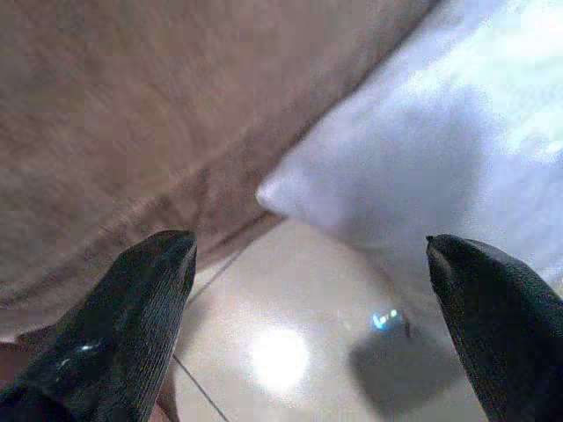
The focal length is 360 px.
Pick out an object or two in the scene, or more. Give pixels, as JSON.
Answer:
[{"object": "tile floor", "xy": [281, 352]}]

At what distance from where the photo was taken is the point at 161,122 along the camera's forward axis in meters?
0.124

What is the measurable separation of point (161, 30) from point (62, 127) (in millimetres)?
45

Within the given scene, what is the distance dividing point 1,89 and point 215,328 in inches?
16.81

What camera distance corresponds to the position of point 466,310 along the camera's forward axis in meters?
0.085

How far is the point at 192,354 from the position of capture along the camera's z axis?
0.488 metres

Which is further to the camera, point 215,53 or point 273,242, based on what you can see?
point 273,242

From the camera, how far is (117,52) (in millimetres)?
113

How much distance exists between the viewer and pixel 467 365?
84 mm

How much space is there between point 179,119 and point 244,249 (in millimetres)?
389

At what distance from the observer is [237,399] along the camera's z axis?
1.534 feet

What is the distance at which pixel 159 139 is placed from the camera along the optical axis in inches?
5.00

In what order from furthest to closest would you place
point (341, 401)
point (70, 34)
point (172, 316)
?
point (341, 401) → point (70, 34) → point (172, 316)

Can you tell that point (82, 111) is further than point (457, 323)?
Yes

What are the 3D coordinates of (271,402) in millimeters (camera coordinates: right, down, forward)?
(-16, 246, 461)

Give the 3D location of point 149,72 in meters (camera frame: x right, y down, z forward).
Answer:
(-0.044, -0.046, 0.117)

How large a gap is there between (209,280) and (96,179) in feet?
1.301

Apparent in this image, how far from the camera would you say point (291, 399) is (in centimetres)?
45.7
